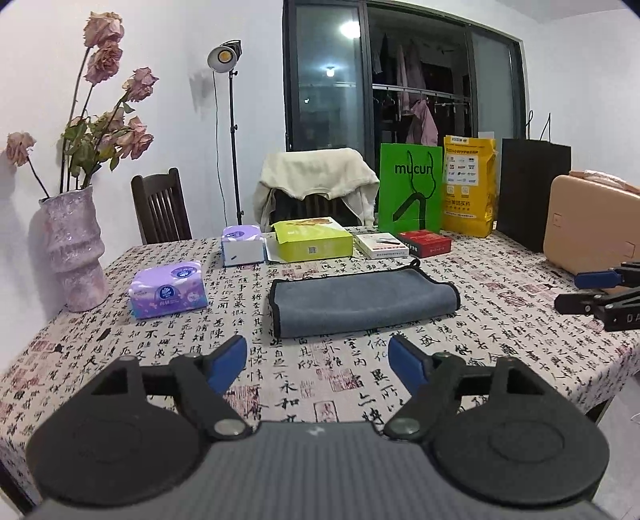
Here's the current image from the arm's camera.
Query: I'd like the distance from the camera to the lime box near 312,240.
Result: It's 26.2 inches away.
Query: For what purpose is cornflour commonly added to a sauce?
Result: To thicken it
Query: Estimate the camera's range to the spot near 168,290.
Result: 17.5 inches from the camera.
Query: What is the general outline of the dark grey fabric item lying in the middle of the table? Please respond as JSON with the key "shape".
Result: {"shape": "rectangular"}
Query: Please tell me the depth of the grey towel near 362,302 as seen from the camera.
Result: 17.7 inches or so.
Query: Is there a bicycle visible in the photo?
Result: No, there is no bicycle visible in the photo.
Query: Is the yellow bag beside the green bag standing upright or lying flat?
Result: The yellow bag is standing upright.
